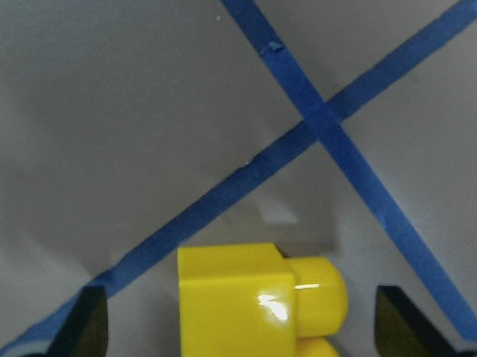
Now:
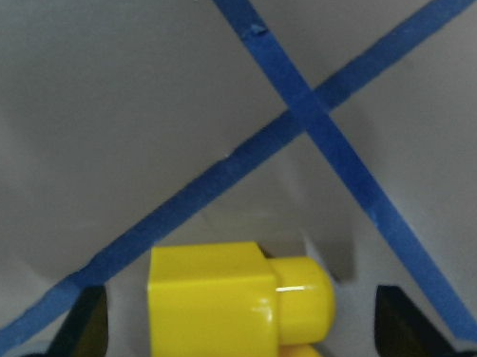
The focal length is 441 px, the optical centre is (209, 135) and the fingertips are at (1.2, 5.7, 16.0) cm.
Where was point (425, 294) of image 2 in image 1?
[430, 293]
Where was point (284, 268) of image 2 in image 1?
[301, 267]
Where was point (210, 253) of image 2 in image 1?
[232, 253]
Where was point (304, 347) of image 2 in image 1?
[318, 339]
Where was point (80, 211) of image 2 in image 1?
[111, 214]
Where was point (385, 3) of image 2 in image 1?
[392, 21]
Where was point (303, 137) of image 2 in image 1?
[317, 145]
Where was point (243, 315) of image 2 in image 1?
[264, 310]
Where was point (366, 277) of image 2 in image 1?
[375, 276]
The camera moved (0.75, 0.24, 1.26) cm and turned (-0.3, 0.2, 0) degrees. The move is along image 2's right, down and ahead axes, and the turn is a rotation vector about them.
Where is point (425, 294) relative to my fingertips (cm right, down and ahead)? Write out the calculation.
In image 1: (430, 293)
Lens distortion: small
With the camera's turn undone = (430, 293) rotated by (0.3, -0.2, 0) degrees = (428, 290)
Parallax in y = 290 - 294 = -4 px, too small to triangulate
Estimated depth ≈ 16.7 cm
Right of the camera = (x - centre x) * depth / focal length = (425 - 209) * 16.7 / 441 = 8.2 cm
Down from the camera = (y - centre y) * depth / focal length = (294 - 135) * 16.7 / 441 = 6.0 cm
Offset = (right, down, depth) - fingertips = (8.2, 6.0, 16.7) - (1.2, 5.7, 16.0) = (7.0, 0.3, 0.7) cm
If I closed now, would that point be between the fingertips? no
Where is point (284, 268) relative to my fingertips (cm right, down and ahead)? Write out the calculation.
In image 1: (301, 267)
Lens distortion: small
With the camera's turn undone = (301, 267) rotated by (0.3, -0.2, 0) degrees = (299, 264)
Parallax in x = 299 - 284 = 15 px
Pixels from centre = 299 - 209 = 90 px
Depth = (focal length * move right - pixels from centre * move ahead) / parallax = (441 * 0.75 - 90 * 1.26) / 15 = (330.75 - 113.4) / 15 = 217.35 / 15 = 14.5 cm
Right of the camera = (x - centre x) * depth / focal length = (284 - 209) * 14.5 / 441 = 2.5 cm
Down from the camera = (y - centre y) * depth / focal length = (268 - 135) * 14.5 / 441 = 4.4 cm
Offset = (right, down, depth) - fingertips = (2.5, 4.4, 14.5) - (1.2, 5.7, 16.0) = (1.3, -1.3, -1.5) cm
If I closed now, would that point be between the fingertips? maybe
